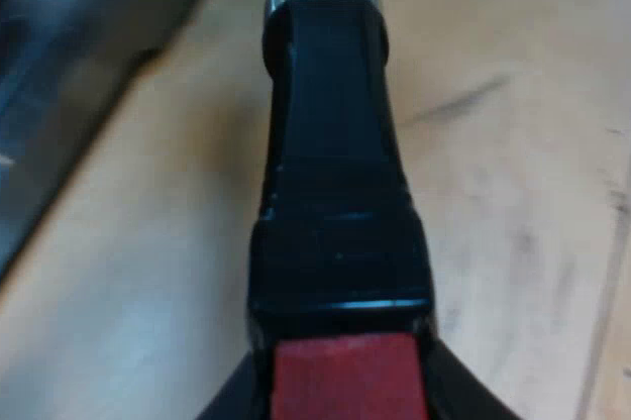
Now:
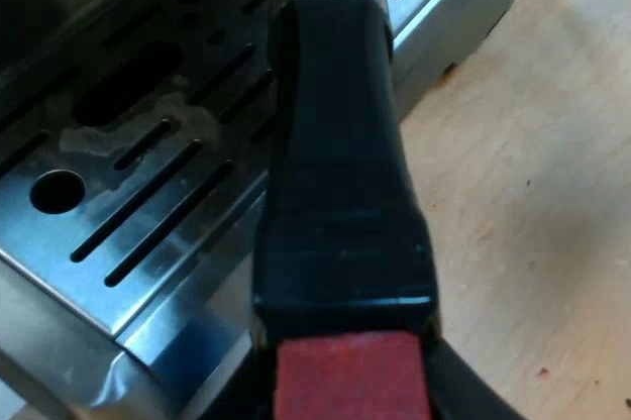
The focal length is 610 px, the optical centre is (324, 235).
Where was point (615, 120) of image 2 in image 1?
hidden
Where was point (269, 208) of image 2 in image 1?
moved
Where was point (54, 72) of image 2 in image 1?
out of view
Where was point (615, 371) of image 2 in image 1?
hidden
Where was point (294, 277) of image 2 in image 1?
moved
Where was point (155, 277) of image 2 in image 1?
out of view
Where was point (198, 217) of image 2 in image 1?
out of view
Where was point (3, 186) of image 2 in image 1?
out of view
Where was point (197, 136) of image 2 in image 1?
out of view
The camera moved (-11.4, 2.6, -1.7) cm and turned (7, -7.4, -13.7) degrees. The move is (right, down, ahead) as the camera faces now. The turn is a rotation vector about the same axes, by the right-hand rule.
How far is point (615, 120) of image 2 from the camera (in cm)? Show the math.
Match in image 1: hidden, so can't triangulate
Depth: about 34.9 cm
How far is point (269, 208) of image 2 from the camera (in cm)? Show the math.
Match in image 1: it moved, so can't triangulate
Depth: about 9.2 cm
